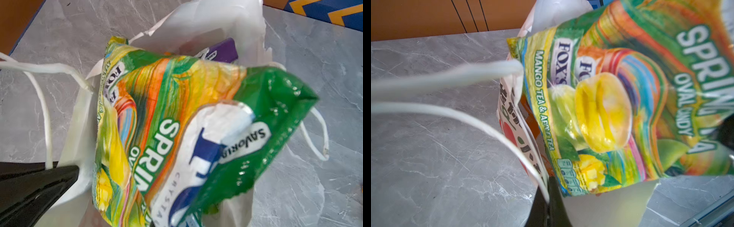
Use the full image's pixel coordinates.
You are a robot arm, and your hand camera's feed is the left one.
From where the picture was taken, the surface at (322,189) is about 40.1 cm away.
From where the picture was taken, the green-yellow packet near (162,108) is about 9.3 cm away.
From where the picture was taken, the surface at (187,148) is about 7.8 cm away.
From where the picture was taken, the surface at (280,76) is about 7.1 cm away.
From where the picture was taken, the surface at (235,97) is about 7.4 cm away.
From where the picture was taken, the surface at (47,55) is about 48.6 cm away.
